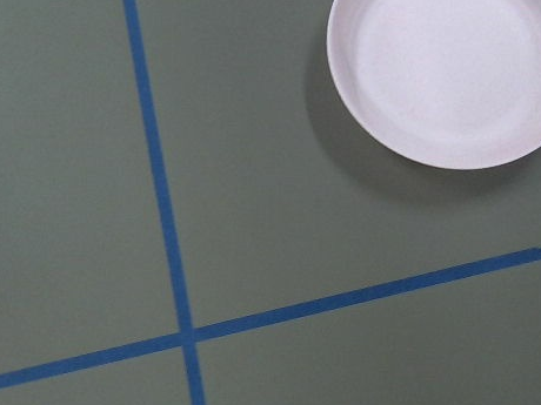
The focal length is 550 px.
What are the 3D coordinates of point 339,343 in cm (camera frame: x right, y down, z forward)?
(5.1, 10.5, 39.9)

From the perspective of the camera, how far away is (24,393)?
0.407 meters

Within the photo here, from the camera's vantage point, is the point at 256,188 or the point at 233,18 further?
the point at 233,18

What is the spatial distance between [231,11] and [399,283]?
0.844 feet

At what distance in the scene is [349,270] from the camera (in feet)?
1.340

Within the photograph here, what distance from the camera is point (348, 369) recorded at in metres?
0.395

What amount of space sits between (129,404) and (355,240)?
0.205m

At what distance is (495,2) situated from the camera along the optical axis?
43.9cm

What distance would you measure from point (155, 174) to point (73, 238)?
0.258ft

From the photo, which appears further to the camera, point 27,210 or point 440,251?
point 27,210

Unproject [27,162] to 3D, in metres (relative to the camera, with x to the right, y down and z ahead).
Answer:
(-0.187, -0.031, 0.440)

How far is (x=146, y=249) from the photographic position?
0.422m

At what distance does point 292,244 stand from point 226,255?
0.051 meters

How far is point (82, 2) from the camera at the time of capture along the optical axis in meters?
0.464

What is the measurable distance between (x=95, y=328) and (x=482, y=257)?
29.5 centimetres

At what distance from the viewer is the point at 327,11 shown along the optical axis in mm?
450

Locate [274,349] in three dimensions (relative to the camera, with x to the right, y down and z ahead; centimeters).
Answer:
(0.3, 10.9, 40.1)

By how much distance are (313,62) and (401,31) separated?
0.249 feet

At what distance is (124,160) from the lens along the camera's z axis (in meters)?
0.436

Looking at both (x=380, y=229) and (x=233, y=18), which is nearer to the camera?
(x=380, y=229)

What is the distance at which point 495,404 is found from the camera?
0.383 meters
